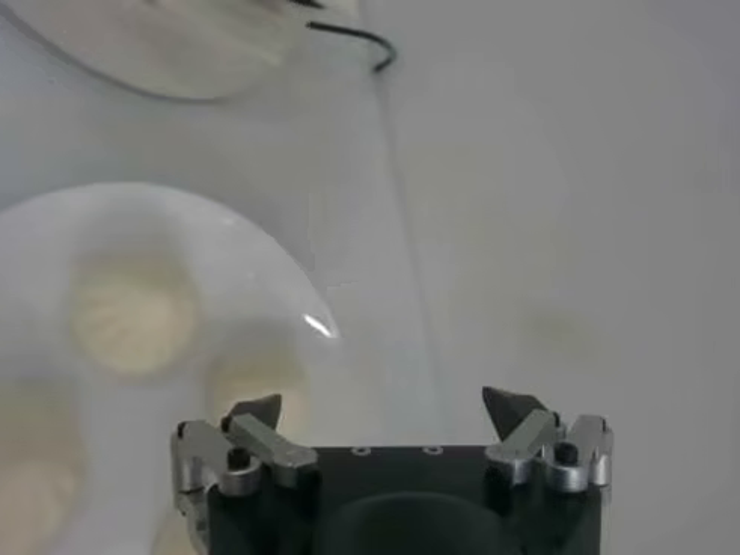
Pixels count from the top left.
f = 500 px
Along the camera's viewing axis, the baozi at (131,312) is 13.1 inches out.
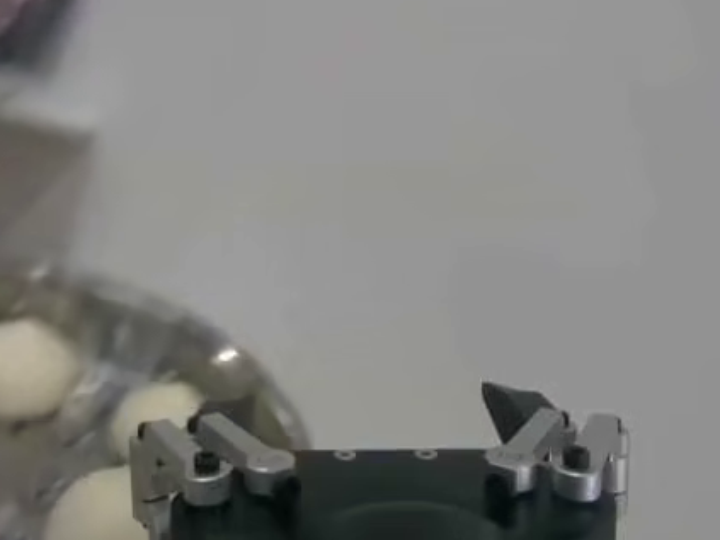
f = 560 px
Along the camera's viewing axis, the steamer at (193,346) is 17.3 inches out.
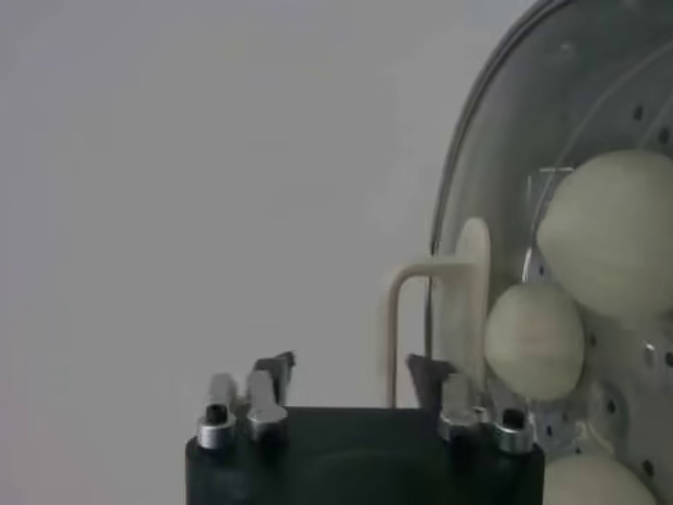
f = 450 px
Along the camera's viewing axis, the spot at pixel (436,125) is 19.4 inches out.
